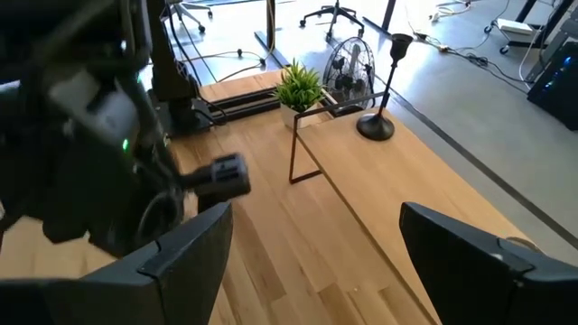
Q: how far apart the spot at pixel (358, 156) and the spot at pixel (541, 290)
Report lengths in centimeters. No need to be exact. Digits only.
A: 44
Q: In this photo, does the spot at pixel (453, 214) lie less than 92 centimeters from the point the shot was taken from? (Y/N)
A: Y
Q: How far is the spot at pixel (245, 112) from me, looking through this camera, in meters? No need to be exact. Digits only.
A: 0.77
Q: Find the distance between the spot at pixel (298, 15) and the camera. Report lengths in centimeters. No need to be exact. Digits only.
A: 338
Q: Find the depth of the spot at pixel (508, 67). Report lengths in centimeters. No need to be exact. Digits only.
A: 286
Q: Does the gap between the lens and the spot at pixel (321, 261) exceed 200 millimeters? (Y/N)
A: Y
